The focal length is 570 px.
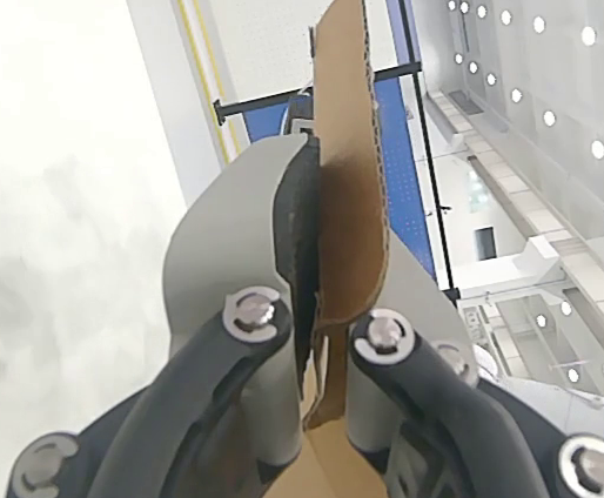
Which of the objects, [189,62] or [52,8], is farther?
[189,62]

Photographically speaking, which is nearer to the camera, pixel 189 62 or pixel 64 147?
pixel 64 147

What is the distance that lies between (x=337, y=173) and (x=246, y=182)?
0.074 ft

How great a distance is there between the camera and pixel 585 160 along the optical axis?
6.61m

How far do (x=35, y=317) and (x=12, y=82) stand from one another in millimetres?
170

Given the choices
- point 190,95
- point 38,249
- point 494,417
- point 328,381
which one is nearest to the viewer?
point 494,417

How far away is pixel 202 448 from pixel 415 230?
3.45 m

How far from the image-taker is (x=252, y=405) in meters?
0.09

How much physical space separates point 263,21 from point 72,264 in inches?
109.22

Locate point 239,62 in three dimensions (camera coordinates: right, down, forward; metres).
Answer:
(-0.352, -1.034, 3.060)

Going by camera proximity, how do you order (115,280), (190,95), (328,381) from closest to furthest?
(328,381) < (115,280) < (190,95)

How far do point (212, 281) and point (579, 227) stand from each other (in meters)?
7.59

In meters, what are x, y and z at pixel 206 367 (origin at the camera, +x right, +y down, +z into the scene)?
(-0.014, 0.017, 0.087)

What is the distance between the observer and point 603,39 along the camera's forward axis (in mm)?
5817

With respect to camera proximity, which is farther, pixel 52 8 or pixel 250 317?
pixel 52 8

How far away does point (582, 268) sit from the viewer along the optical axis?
6465 millimetres

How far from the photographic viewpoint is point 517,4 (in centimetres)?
698.7

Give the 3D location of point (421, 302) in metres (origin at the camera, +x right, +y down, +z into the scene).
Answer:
(0.023, 0.010, 0.109)

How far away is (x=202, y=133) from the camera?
2918mm

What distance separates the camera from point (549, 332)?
6.66 metres

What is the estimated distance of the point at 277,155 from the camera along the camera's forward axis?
0.411 ft

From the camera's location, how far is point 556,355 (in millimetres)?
6451
